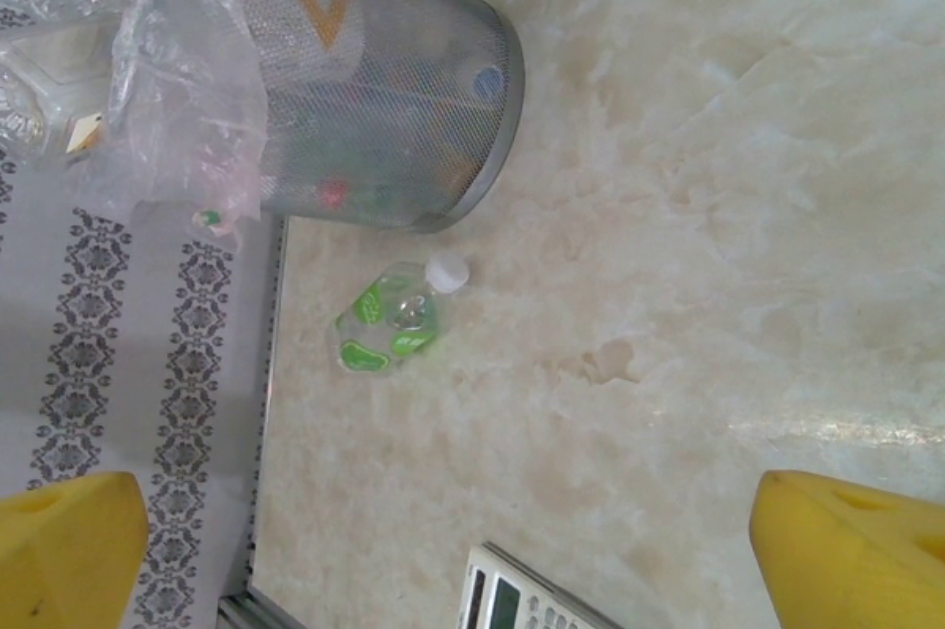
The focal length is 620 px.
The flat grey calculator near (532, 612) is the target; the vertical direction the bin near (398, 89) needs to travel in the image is down.
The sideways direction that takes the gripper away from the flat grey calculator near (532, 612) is left.
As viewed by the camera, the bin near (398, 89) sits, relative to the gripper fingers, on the left.
